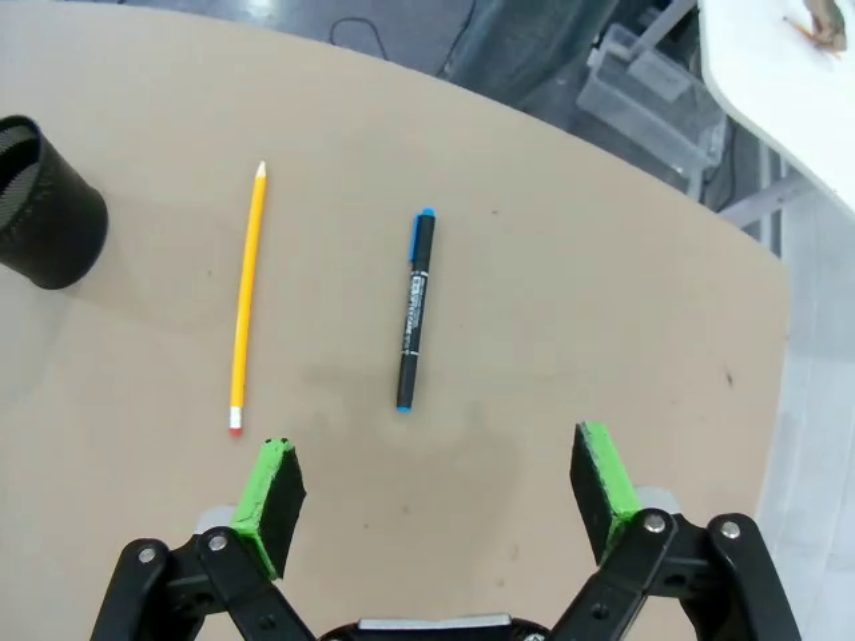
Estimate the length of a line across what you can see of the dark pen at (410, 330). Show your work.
Physical size ≈ 13.0 cm
Opposite edges: (401, 410), (426, 209)
Size in the image = √((426 − 401)² + (410 − 209)²) = 203 px
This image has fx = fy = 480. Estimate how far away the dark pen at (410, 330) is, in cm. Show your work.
Distance = focal length × physical size ÷ size in the image = 480 × 13.0 ÷ 203 = 30.7 cm
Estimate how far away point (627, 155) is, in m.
1.46
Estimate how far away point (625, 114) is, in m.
1.42
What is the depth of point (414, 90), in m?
0.34
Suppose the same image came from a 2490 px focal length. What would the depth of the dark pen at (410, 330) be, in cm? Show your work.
Distance = focal length × physical size ÷ size in the image = 2490 × 13.0 ÷ 203 = 159.5 cm
